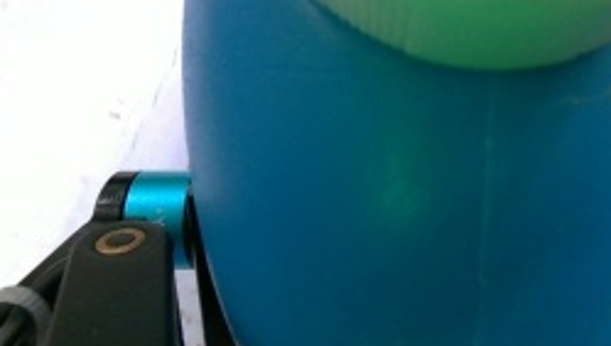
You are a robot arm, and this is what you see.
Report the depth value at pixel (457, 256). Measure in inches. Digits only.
2.6
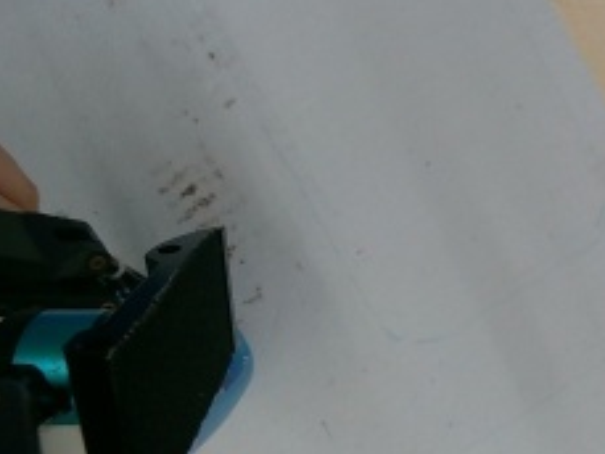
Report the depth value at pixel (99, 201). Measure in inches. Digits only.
15.0
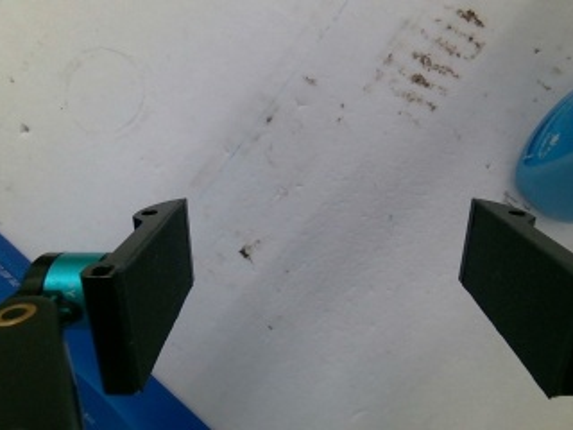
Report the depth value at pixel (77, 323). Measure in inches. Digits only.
3.0
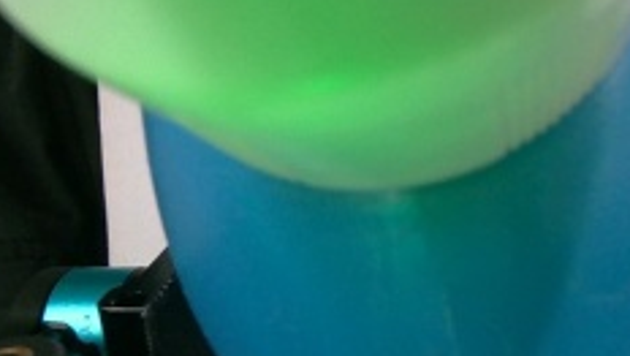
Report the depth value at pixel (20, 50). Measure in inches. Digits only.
11.8
